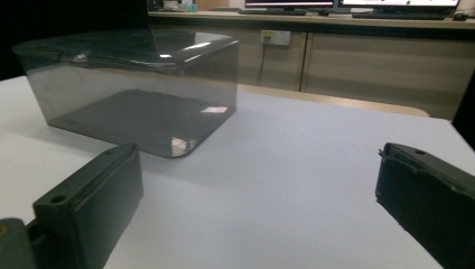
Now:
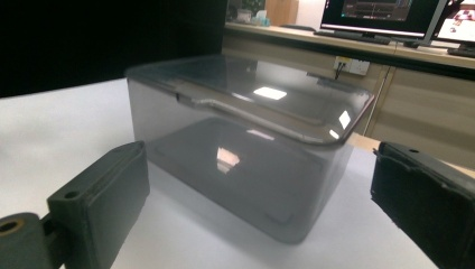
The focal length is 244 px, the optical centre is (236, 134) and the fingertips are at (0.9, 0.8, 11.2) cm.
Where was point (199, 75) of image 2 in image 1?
[89, 41]
